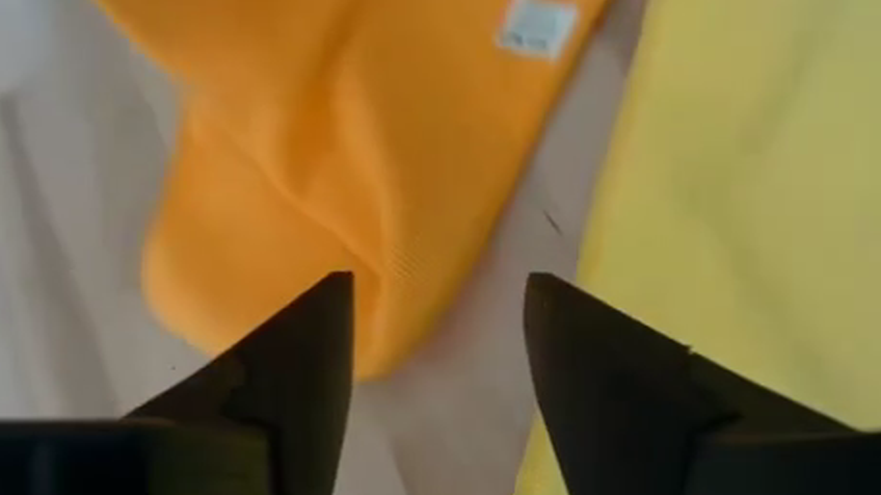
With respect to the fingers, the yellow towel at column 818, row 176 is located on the right.
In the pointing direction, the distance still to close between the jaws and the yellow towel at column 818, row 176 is 72 millimeters.
